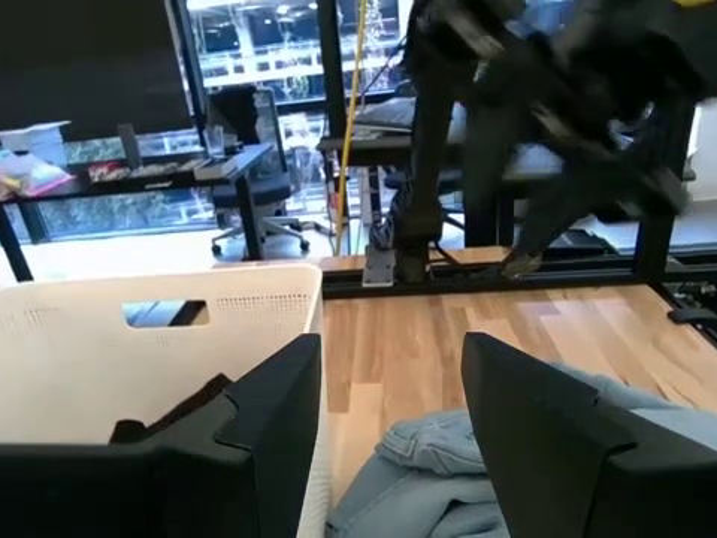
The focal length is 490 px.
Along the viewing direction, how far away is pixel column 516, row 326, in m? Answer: 0.69 m
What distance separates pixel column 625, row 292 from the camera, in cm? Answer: 75 cm
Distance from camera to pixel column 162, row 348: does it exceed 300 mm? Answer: yes
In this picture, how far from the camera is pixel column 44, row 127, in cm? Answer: 239 cm
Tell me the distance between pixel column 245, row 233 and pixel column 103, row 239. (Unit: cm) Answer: 172 cm
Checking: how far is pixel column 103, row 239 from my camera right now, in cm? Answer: 349 cm
